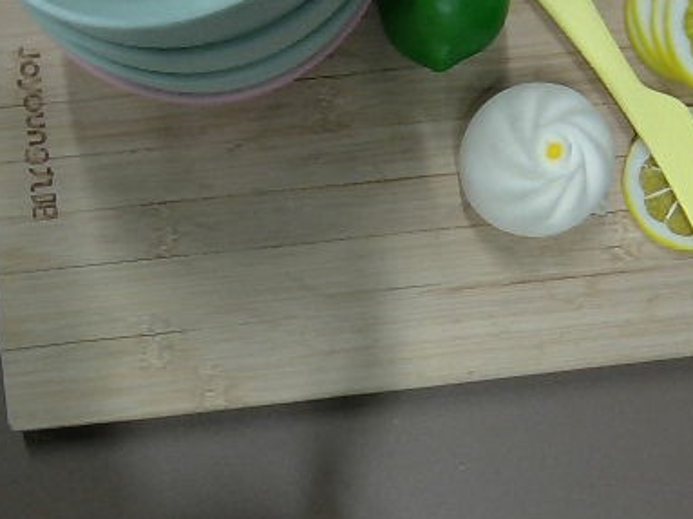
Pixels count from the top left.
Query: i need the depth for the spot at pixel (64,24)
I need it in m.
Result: approx. 0.239 meters
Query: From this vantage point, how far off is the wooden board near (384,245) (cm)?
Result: approx. 34.4 centimeters
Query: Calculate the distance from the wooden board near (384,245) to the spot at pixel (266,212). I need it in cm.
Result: approx. 5.0 centimeters
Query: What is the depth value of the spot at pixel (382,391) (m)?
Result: approx. 0.357 meters
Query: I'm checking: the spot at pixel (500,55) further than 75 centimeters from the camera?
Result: nope
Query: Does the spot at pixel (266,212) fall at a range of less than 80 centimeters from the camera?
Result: yep
